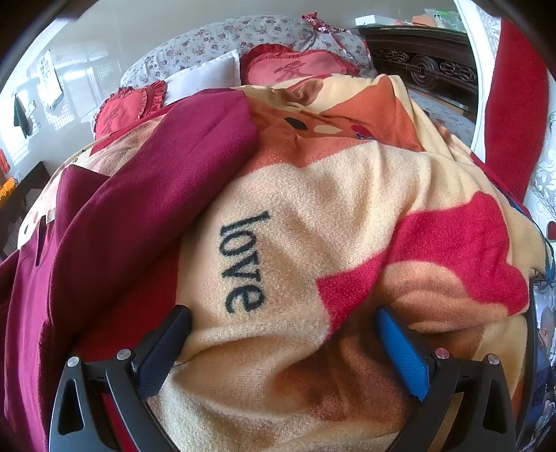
Tell me which of the blanket at 330,209 and the spot at 351,317 is more distant from the lens.
Answer:
The blanket at 330,209 is deeper.
Give the 3D distance separating the spot at 289,381 and the blanket at 330,209. Roughly is fine.
Answer:
About 9 cm apart.
Depth of the spot at 175,137 minus depth of the spot at 289,381? Roughly is fine.
Answer:
By about 9 cm.
In the actual world, the spot at 351,317 is how far from the spot at 272,224? Roughly is fine.
Answer:
Estimated: 6 cm.
